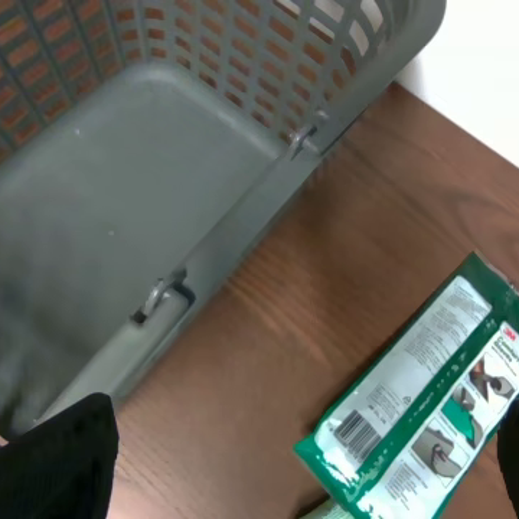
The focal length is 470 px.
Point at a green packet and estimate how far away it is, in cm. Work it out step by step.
Position in the image: (394, 444)
Edges: (382, 356), (483, 446)
Span in the image = sqrt((483 - 382)**2 + (446 - 356)**2) = 135 px
True span ~ 13.2 cm
Distance from the camera = focal length * true span / span in the image = 470 * 13.2 / 135 = 46.0 cm
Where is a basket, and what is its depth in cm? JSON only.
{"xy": [152, 114], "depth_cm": 50.9}
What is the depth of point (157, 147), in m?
0.499
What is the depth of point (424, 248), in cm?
53.2
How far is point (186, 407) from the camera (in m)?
0.433
